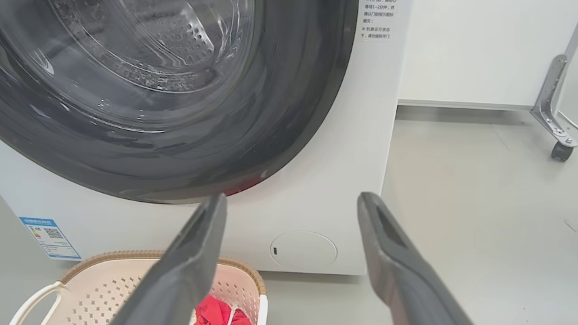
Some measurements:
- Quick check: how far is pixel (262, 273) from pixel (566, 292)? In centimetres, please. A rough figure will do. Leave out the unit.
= 55
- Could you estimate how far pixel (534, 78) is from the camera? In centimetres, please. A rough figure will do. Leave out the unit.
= 92
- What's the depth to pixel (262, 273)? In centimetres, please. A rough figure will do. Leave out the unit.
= 61
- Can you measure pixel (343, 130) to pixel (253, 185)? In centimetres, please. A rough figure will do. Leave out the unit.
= 14
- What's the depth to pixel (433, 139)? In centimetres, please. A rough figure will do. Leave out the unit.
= 100
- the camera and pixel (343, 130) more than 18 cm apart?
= Yes
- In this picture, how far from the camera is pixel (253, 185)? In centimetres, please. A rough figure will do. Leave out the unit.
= 45
